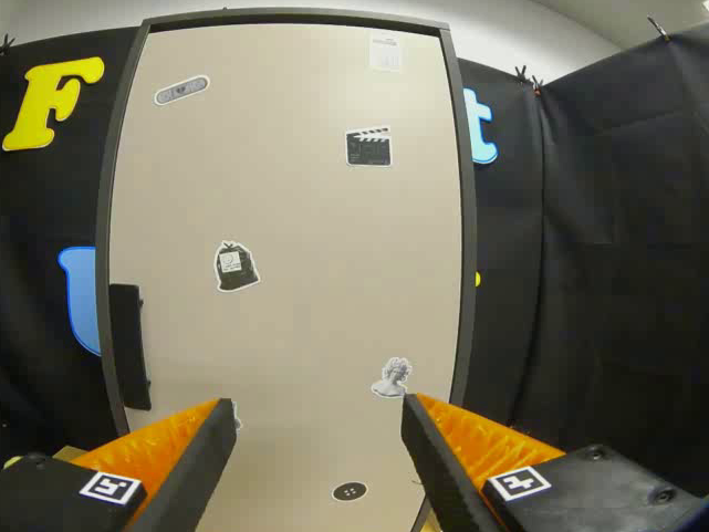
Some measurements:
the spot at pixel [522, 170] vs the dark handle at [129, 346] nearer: the dark handle at [129, 346]
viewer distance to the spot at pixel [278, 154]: 32.1 cm
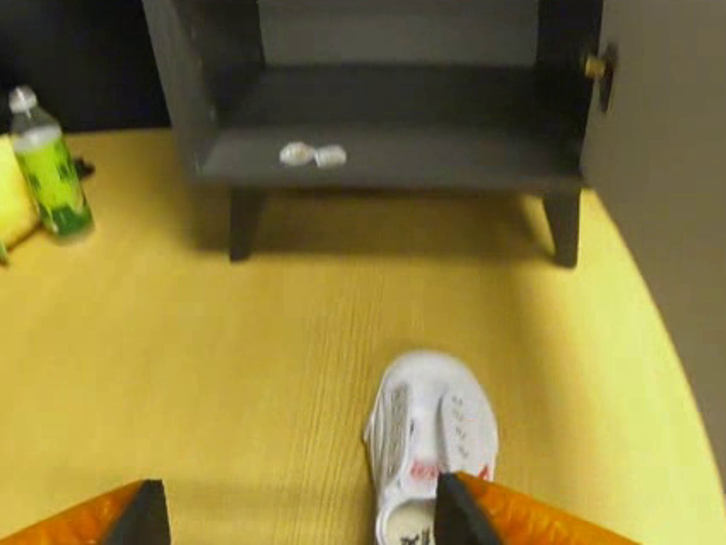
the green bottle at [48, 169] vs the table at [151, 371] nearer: the table
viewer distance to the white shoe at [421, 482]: 31.9 cm
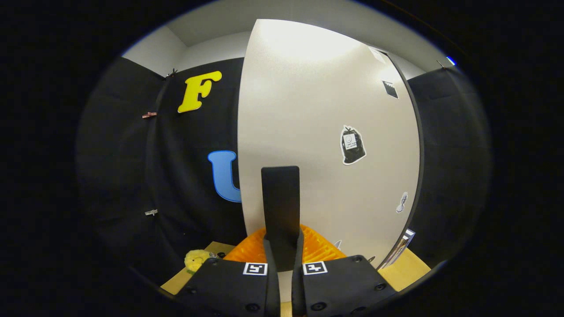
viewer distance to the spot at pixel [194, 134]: 61.6 cm
